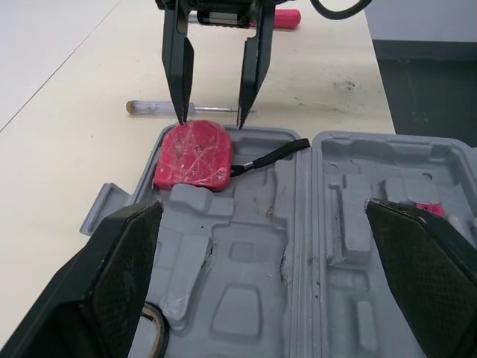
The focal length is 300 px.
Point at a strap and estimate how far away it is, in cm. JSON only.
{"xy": [270, 156], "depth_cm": 23.1}
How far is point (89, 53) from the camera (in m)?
0.38
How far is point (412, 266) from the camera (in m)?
0.08
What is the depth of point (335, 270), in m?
0.17
